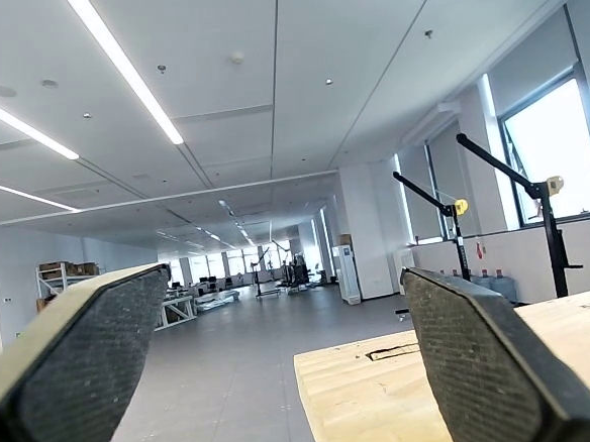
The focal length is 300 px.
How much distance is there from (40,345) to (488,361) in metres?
0.082

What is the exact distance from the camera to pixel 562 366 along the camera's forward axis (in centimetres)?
5.0

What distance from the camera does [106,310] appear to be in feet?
0.210

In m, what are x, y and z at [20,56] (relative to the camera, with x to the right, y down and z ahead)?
(-1.748, -1.051, 2.015)

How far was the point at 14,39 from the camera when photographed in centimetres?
190.2

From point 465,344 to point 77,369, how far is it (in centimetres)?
7.9

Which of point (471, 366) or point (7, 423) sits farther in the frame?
point (471, 366)

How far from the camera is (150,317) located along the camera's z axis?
8.3cm

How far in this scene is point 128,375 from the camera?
0.236 ft

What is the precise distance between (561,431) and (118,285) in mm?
85

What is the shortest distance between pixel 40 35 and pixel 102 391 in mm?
2664

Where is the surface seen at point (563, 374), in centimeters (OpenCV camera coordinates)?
(4.4, 2.5, 4.8)

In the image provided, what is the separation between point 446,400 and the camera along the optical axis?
0.238 ft

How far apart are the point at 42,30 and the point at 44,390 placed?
264.4cm

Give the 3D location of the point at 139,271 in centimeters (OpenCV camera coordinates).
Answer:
(-4.0, 1.3, 7.9)

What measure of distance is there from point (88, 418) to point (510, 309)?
0.290 ft

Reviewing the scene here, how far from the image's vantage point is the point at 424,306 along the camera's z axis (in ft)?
0.275

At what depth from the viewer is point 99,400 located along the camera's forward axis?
61 mm

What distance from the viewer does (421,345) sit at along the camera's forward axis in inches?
3.46
